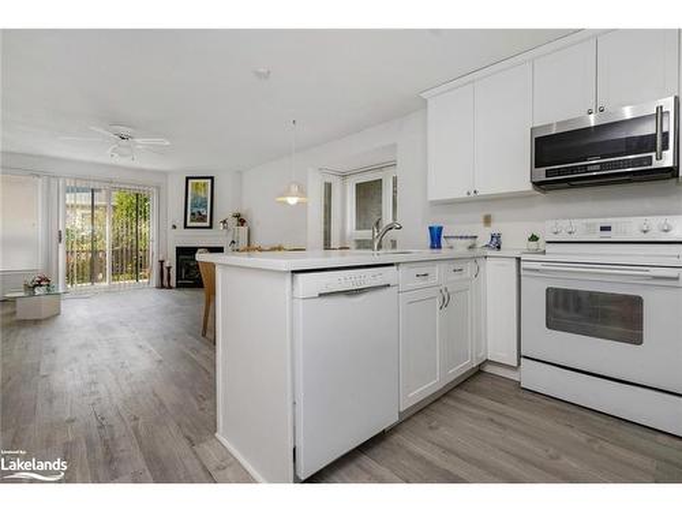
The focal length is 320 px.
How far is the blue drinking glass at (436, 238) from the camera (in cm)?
288.5
